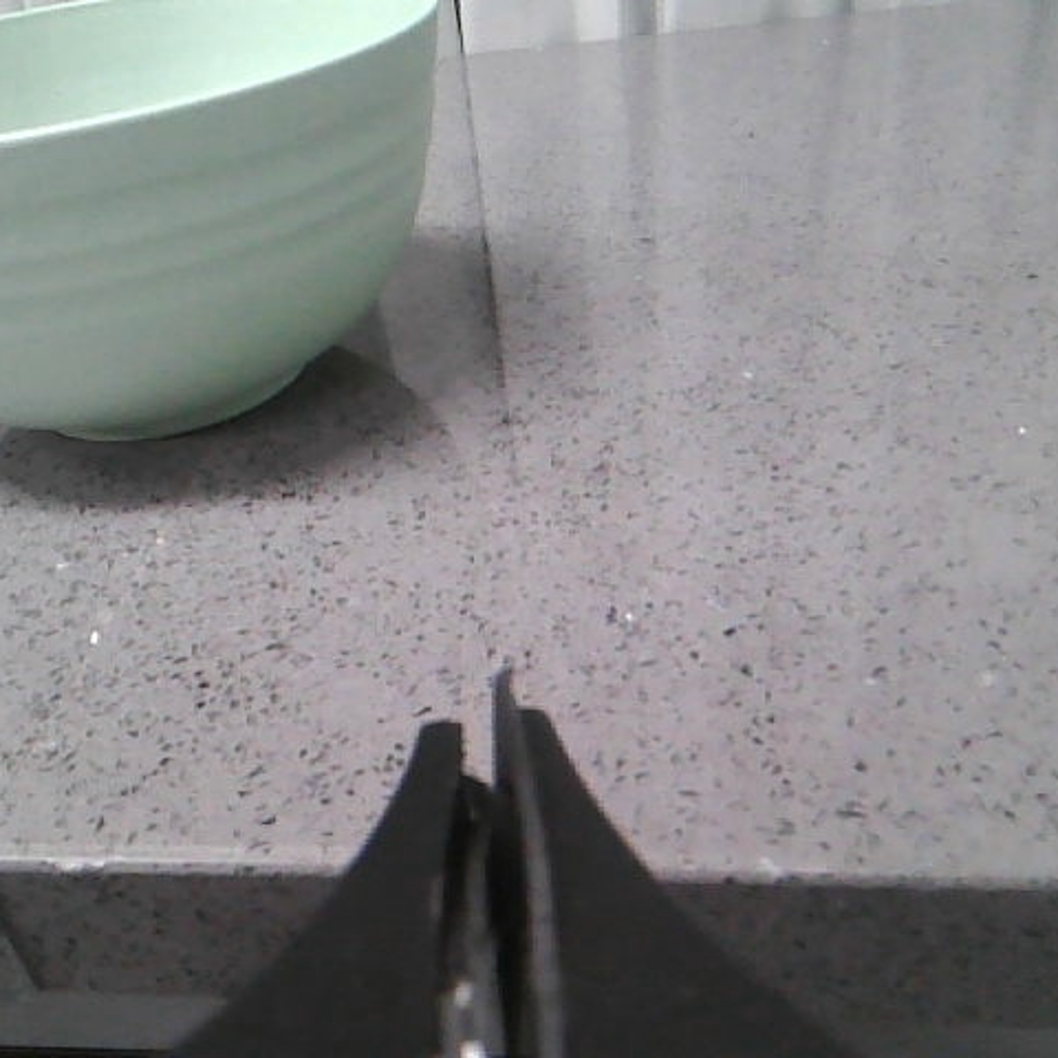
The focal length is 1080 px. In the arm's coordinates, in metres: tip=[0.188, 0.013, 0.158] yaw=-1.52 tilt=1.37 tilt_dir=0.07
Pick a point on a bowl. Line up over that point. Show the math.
Bowl: at (89, 219)
Going straight down, the gripper lands: below the picture
Gap right in the picture ~ -0.078 m
Gap up in the picture ~ 0.141 m
Picture right, in the arm's axes = (cos(yaw), sin(yaw)) = (cos(-1.52), sin(-1.52)) = (0.051, -0.999)
Picture up, in the arm's axes = (-sin(yaw), cos(yaw)) = (0.999, 0.051)
Move = gap right * picture right + gap up * picture up = -0.078 * (0.051, -0.999) + 0.141 * (0.999, 0.051) = (0.137, 0.085) m
New position = tip + move = (0.188, 0.013) + (0.137, 0.085) = (0.325, 0.098) m
Length of the move = sqrt(0.137**2 + 0.085**2) = 0.161 m
Lined up to begin with (within 0.02 m)? 0.161 >= 0.02, so no
